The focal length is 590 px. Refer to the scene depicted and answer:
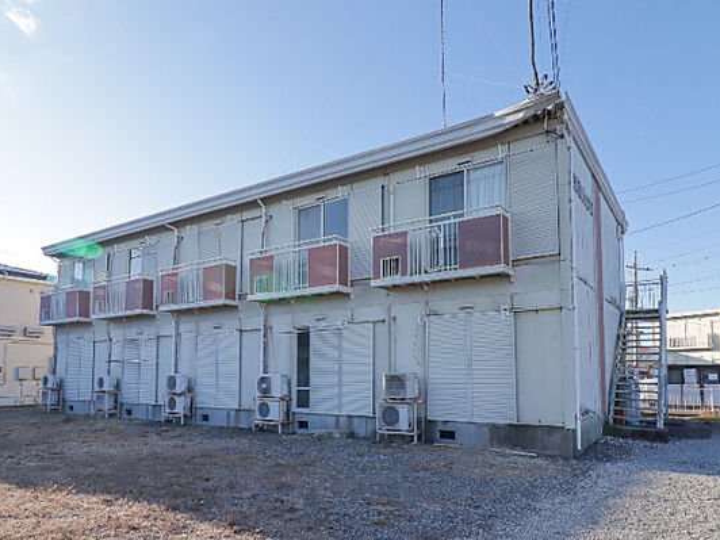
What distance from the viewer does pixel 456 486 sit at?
24.7ft

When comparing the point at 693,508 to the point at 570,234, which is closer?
the point at 693,508

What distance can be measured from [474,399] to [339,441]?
9.68 ft

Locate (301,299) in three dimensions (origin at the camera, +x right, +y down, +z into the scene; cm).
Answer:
(-141, 71, 1408)

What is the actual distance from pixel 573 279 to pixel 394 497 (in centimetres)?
547

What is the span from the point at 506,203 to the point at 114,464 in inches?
324

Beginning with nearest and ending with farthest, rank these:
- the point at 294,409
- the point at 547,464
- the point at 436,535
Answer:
the point at 436,535 < the point at 547,464 < the point at 294,409

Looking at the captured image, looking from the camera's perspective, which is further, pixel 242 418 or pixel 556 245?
pixel 242 418

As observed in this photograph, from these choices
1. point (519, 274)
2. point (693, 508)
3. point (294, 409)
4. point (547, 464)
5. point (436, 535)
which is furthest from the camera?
point (294, 409)

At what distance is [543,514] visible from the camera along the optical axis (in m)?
6.28

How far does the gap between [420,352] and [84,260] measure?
14.0 m

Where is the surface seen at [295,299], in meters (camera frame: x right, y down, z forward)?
(-1.55, 0.72, 14.15)

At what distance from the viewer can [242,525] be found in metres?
5.66

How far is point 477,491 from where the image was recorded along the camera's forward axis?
286 inches

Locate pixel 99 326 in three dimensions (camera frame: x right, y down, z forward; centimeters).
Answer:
(-866, 189, 1952)

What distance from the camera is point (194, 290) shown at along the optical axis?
15844 mm

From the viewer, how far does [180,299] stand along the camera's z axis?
52.7ft

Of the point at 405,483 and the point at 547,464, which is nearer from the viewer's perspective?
the point at 405,483

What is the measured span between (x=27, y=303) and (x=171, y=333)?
12.1 metres

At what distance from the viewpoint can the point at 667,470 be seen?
873 centimetres

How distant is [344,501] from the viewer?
672cm

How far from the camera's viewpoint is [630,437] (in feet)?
40.3

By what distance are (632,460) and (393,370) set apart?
4.75 metres
